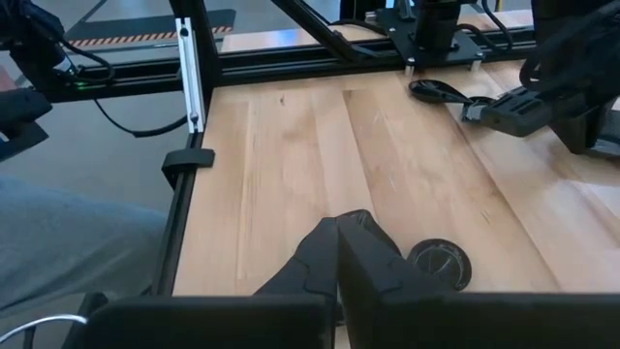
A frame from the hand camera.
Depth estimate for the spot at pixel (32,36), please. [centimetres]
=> 41.5 cm
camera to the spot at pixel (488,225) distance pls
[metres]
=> 0.303 m
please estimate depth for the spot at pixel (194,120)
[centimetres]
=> 41.9 cm
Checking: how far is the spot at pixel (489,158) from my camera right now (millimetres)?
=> 363 mm
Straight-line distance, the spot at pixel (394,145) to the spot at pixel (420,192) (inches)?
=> 3.0 in
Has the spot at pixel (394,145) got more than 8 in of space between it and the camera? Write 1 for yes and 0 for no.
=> 1
